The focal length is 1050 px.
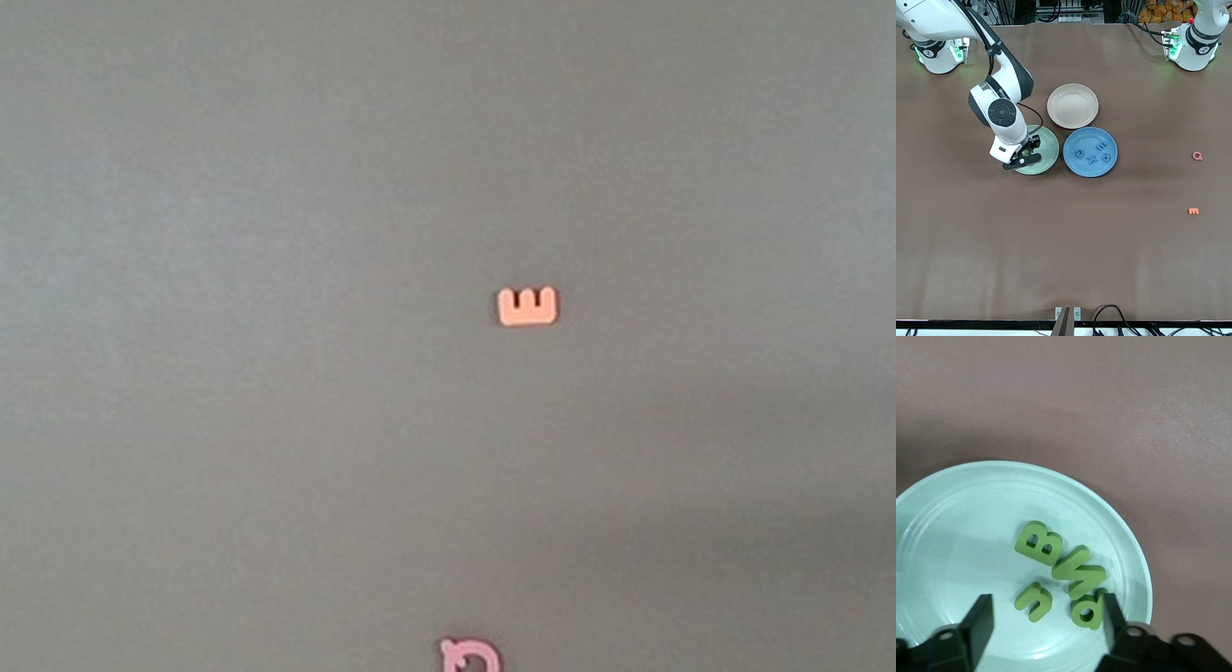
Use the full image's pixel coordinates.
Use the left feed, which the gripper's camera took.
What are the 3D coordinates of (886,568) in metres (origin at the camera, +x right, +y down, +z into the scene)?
(0.259, 0.138, 0.603)

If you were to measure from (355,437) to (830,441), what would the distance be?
27.6 cm

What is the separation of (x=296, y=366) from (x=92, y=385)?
11.9cm

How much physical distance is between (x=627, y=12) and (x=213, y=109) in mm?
242

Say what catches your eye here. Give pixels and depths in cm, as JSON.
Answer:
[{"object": "orange letter", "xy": [528, 305], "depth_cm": 59.6}, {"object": "pink letter", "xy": [469, 668], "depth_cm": 60.3}]

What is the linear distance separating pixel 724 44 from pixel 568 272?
15.8 cm

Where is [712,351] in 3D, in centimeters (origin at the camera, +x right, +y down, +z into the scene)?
(15.3, 0.9, 60.1)

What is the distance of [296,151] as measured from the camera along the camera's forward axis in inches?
23.69

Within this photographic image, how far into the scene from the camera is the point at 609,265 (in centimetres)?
60.1

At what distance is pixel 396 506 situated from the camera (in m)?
0.605

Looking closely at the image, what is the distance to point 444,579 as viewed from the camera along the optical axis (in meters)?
0.605

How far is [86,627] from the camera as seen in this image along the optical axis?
1.996ft

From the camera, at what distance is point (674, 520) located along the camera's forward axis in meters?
0.603

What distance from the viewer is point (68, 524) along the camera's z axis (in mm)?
607

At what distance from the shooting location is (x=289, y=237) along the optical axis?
1.977 feet
